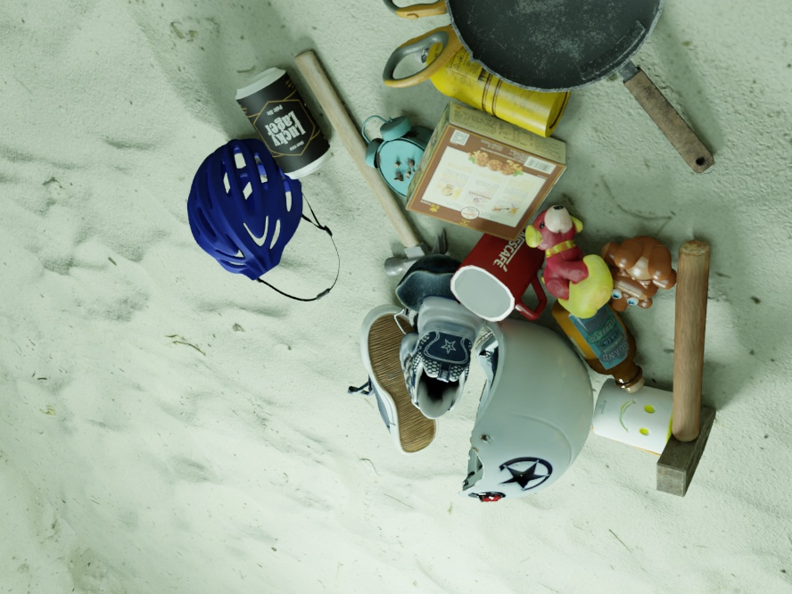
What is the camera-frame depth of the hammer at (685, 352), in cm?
97.7
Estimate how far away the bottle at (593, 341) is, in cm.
104.7
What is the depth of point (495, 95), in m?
0.832
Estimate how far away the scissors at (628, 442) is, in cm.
118.2
